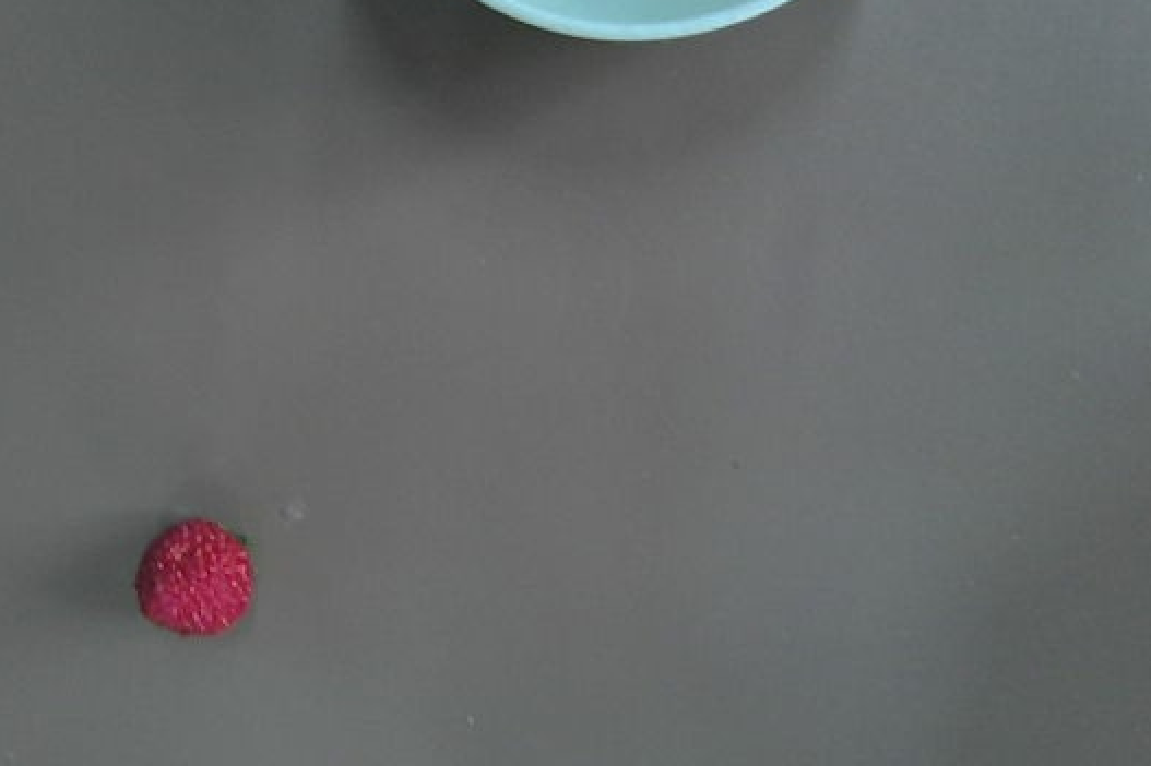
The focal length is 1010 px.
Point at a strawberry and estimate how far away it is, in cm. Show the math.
Pixel: (193, 581)
Endpoints: (136, 577), (252, 577)
Apparent span = 252 − 136 = 116 px
Real span ≈ 3.0 cm
Depth = focal length × real span ÷ apparent span = 1010 × 3.0 ÷ 116 = 26.1 cm
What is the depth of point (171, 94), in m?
0.29
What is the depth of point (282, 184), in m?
0.28
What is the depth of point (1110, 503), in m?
0.26
